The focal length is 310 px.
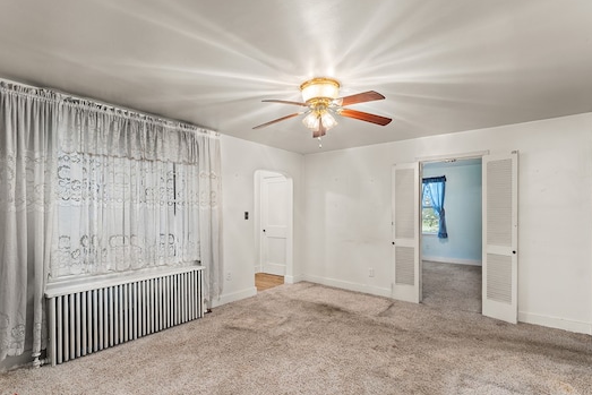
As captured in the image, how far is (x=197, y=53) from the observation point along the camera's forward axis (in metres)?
2.16

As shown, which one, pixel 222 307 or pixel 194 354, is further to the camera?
pixel 222 307

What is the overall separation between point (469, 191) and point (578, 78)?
554cm

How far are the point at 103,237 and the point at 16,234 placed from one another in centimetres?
69

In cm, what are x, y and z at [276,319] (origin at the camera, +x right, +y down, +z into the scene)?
(-24, 148, 374)

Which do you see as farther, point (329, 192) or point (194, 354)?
point (329, 192)

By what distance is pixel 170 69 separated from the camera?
2.40m

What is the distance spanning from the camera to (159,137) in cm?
357

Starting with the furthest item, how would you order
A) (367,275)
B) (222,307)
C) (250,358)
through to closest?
1. (367,275)
2. (222,307)
3. (250,358)

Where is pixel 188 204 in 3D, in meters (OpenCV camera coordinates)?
(-1.33, 0.09, 3.83)

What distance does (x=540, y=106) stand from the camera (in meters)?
3.35

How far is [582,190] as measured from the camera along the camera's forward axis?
3577 millimetres

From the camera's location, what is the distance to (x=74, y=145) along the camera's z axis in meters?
2.90

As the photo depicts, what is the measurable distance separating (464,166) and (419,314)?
507 cm

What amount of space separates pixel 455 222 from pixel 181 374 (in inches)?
292

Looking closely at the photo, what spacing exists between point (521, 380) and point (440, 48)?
2.55 meters

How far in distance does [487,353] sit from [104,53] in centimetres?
400

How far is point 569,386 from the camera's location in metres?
2.36

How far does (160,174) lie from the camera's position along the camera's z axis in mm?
3579

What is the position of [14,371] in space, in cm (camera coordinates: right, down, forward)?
(-230, 142, 245)

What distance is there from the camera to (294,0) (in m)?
1.65

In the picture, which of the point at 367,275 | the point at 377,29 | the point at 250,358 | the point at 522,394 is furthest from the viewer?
the point at 367,275

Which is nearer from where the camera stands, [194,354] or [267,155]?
[194,354]
